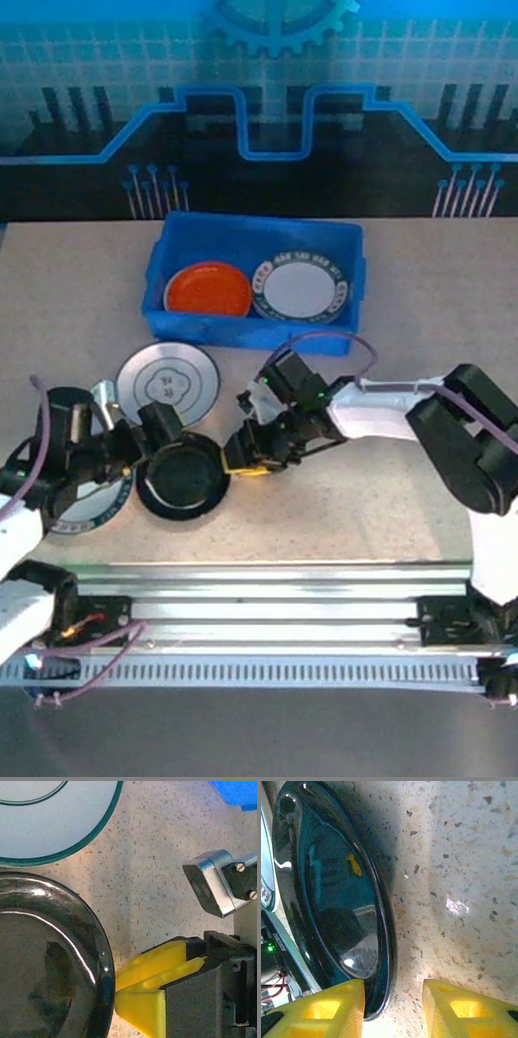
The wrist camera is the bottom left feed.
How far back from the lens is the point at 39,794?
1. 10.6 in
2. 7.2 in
2

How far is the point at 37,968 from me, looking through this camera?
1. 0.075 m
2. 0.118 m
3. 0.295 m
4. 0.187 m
4

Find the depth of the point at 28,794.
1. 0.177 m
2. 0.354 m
1

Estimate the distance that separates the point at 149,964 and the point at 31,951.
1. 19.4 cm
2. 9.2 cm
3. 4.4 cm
2

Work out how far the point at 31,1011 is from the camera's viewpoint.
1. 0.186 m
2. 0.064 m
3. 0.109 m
1

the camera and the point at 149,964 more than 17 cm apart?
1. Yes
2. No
1

